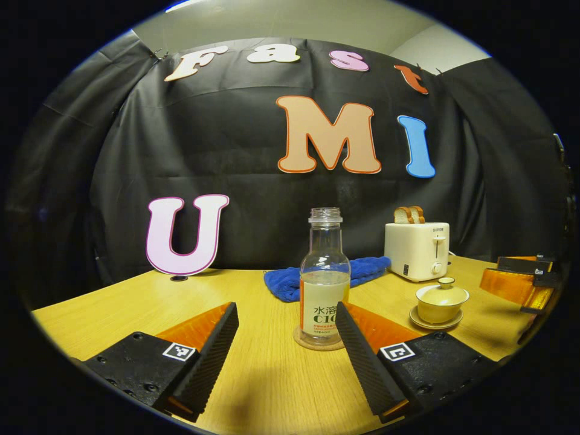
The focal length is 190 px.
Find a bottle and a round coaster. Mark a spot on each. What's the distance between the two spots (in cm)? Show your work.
Bottle: at (325, 267), depth ~ 18.8 cm
Round coaster: at (338, 345), depth ~ 18.3 cm
Gap across the image ~ 11.8 cm
Depth gap = 18.8 - 18.3 = 0.5 cm
Distance = sqrt(gap across the image**2 + depth gap**2) = sqrt(11.8**2 + 0.5**2) = 11.8 cm
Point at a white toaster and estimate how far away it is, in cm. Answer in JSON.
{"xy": [416, 249], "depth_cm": 37.0}
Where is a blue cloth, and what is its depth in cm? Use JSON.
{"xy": [368, 267], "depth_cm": 43.9}
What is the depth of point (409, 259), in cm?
38.6
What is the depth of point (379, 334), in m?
0.086
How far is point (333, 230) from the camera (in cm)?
20.3
